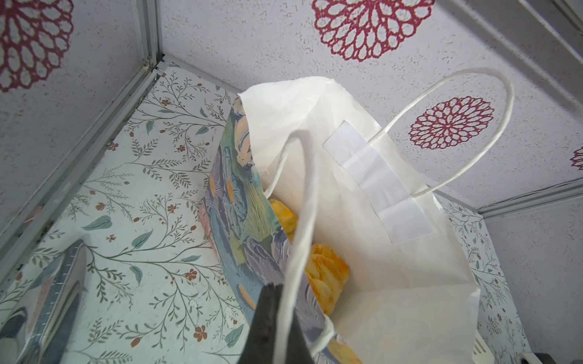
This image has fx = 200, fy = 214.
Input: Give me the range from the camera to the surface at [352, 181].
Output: About 22 centimetres
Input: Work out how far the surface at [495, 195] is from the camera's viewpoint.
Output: About 73 centimetres
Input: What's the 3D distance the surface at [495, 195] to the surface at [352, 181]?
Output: About 87 centimetres
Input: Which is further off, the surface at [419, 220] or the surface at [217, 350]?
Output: The surface at [217, 350]
